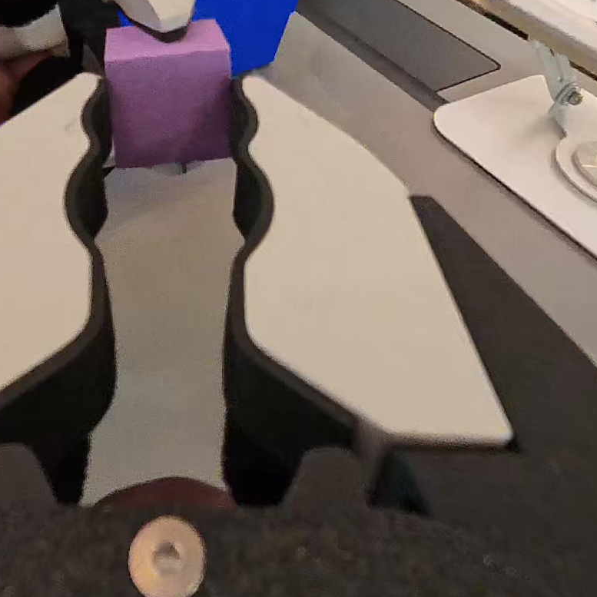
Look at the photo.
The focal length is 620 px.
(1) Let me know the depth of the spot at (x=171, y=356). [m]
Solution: Close to 0.32 meters.
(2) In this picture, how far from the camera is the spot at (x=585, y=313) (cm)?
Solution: 41 centimeters or so.
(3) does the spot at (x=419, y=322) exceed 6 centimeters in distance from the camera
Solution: Yes
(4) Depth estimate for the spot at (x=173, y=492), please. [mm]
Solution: Roughly 288 millimeters from the viewpoint.
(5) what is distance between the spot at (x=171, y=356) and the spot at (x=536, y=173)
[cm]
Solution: About 30 centimeters apart.
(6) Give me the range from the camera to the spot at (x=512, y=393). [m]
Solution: It's 0.08 meters away.
